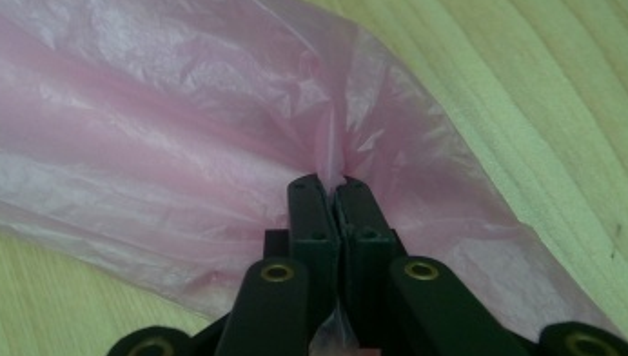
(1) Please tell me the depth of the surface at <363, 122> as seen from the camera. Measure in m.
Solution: about 0.100 m
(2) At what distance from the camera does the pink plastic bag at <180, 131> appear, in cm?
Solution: about 9.6 cm
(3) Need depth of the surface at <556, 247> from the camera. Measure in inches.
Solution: about 4.4 in
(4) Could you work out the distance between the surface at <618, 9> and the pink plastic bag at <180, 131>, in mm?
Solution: about 139 mm
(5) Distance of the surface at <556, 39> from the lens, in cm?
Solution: about 12.7 cm
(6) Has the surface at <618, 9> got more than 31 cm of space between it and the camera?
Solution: no
